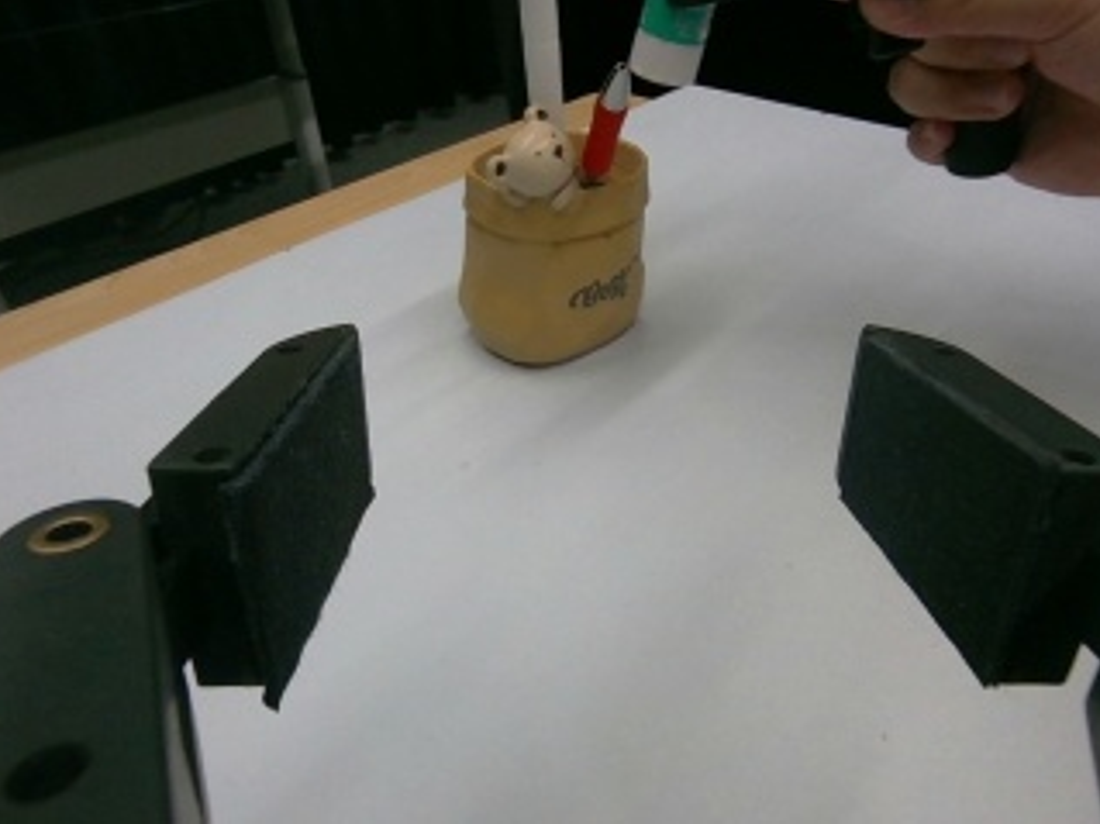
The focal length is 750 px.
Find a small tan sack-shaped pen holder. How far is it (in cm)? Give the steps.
Pixel: (553, 280)
Opposite edges: (468, 249), (641, 256)
Size in the image = sqrt((641 - 468)**2 + (256 - 249)**2) = 173 px
Physical size ~ 7.4 cm
Distance from the camera = focal length * physical size / size in the image = 750 * 7.4 / 173 = 32.1 cm
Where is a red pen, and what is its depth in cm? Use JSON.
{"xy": [608, 115], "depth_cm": 25.3}
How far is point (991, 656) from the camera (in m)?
0.084
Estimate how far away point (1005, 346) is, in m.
0.330
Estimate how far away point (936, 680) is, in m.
0.206
